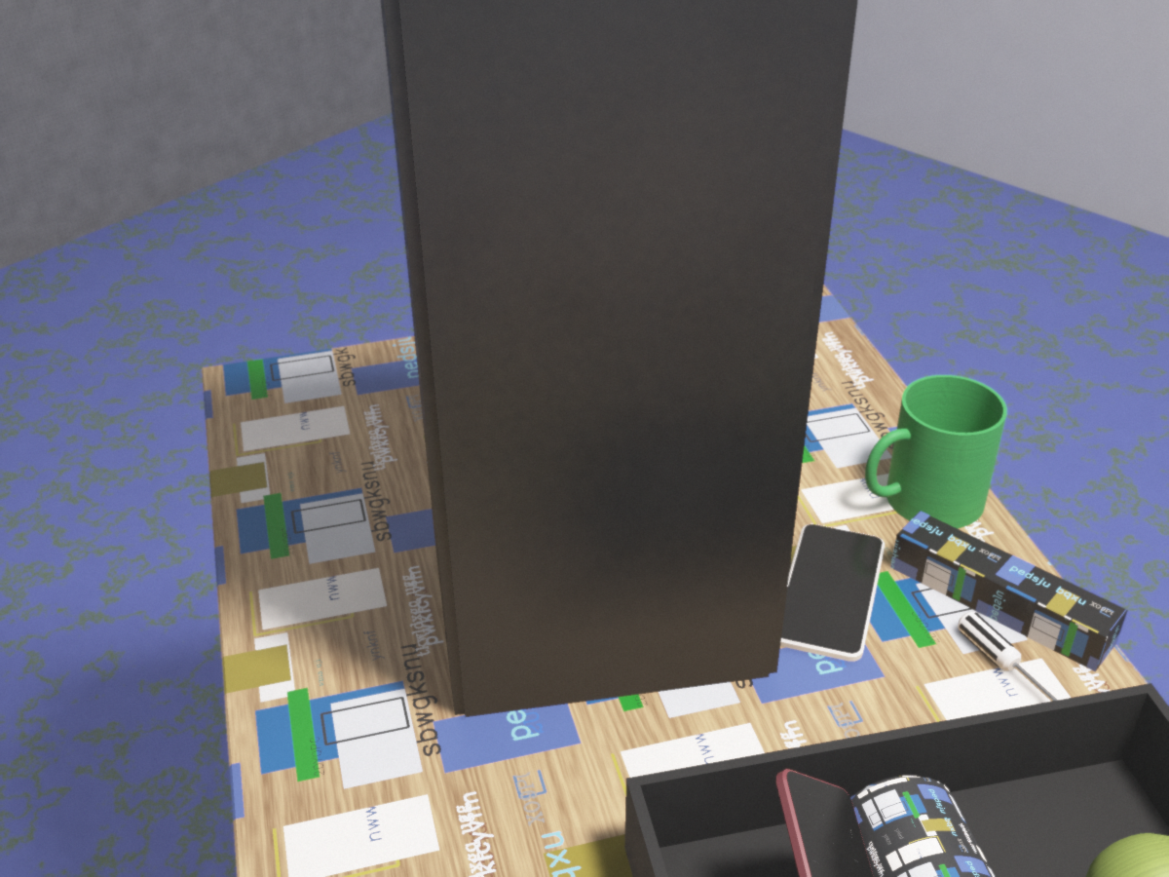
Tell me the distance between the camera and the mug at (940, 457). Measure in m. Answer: 1.122m.
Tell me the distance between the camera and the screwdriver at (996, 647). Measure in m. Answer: 1.030m.
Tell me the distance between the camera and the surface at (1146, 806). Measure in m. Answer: 0.928m.
